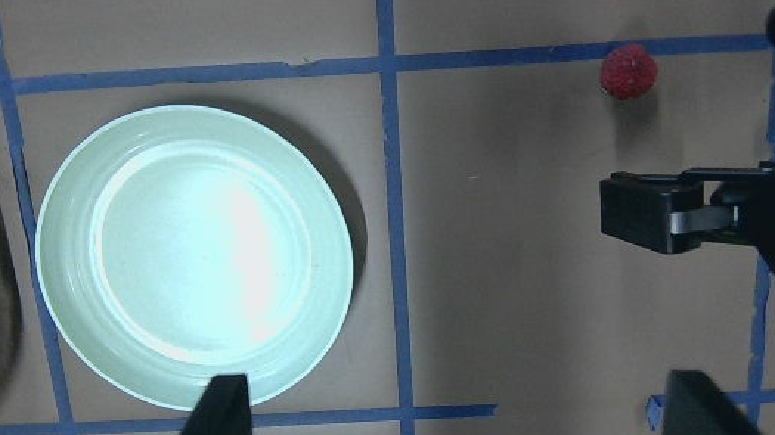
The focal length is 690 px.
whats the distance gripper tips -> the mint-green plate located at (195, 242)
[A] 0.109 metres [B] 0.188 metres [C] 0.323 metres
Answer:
C
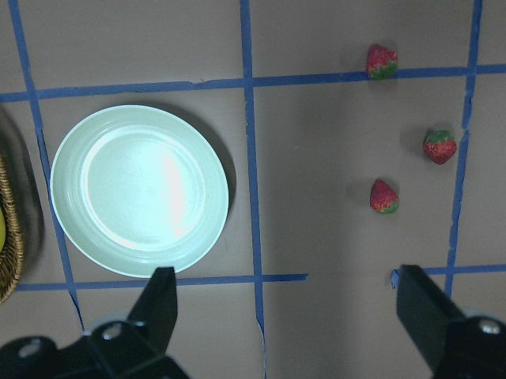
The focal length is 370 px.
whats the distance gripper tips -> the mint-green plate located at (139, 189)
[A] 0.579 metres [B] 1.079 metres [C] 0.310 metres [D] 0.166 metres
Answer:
C
